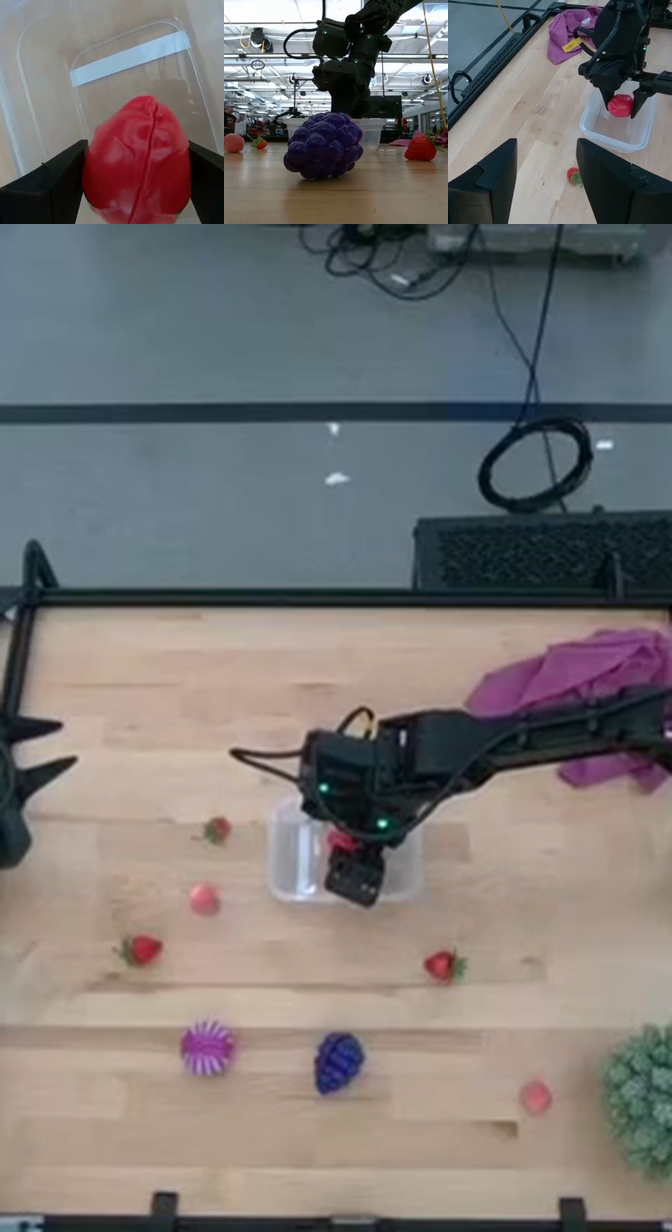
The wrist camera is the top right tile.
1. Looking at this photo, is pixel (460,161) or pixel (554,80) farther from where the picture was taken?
Pixel (554,80).
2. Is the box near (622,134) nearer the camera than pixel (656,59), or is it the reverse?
The box near (622,134).
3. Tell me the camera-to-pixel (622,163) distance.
3.1 in.
